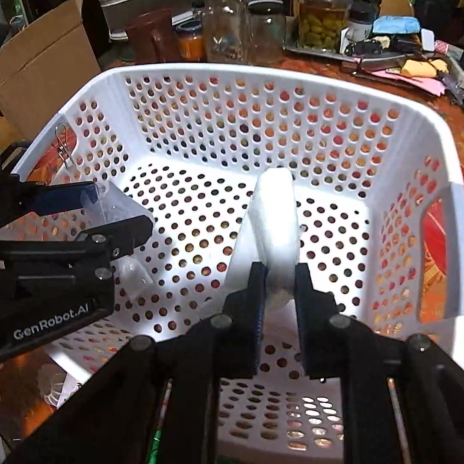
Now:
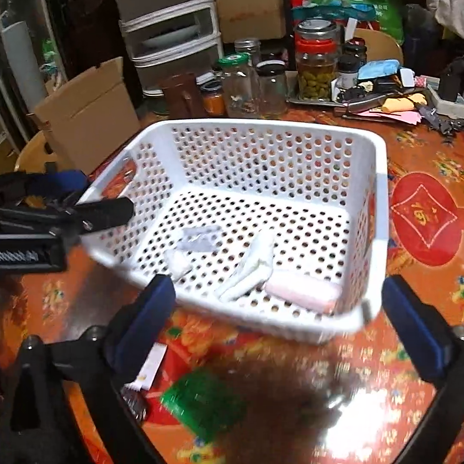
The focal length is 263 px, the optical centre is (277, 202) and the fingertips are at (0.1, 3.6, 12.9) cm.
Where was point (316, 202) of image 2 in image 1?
[326, 190]
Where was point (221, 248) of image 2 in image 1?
[192, 254]
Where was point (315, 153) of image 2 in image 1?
[337, 125]
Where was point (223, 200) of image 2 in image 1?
[194, 179]
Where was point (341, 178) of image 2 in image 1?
[368, 164]
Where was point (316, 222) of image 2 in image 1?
[326, 219]
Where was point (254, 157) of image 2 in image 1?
[242, 122]
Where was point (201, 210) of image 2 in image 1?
[165, 193]
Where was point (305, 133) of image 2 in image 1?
[326, 94]
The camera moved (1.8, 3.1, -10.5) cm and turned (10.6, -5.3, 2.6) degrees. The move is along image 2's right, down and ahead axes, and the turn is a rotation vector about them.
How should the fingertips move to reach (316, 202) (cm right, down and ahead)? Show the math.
Match in image 1: (326, 190)
Lens distortion: small
With the camera's turn undone = (326, 190) rotated by (-10.6, 5.3, -2.6) degrees = (353, 236)
Disparity in x = 353 − 316 = 37 px
Pixels from centre = 353 − 277 = 76 px
Depth = (focal length × move right − pixels from centre × move ahead) ÷ disparity = (263 × 1.8 − 76 × (-10.5)) ÷ 37 = (473.4 − (-798)) ÷ 37 = 1271.4 ÷ 37 = 34.4 cm
Right of the camera ≈ 5.2 cm
Down from the camera ≈ 0.1 cm
Offset = (right, down, depth) − fingertips = (5.2, 0.1, 34.4) − (0.1, 3.6, 12.9) = (5.1, -3.5, 21.5) cm
If I closed now, would that point be between the fingertips? no
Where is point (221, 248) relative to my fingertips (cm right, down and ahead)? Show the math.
Match in image 1: (192, 254)
Lens distortion: small
With the camera's turn undone = (192, 254) rotated by (-10.6, 5.3, -2.6) degrees = (218, 309)
Disparity in y = 309 − 248 = 61 px
Pixels from centre = 309 − 202 = 107 px
Depth = (focal length × move down − pixels from centre × move ahead) ÷ disparity = (263 × 3.1 − 107 × (-10.5)) ÷ 61 = (815.3 − (-1123.5)) ÷ 61 = 1938.8 ÷ 61 = 31.8 cm
Right of the camera ≈ -7.0 cm
Down from the camera ≈ 5.7 cm
Offset = (right, down, depth) − fingertips = (-7.0, 5.7, 31.8) − (0.1, 3.6, 12.9) = (-7.1, 2.1, 18.9) cm
If I closed now, would that point be between the fingertips? no
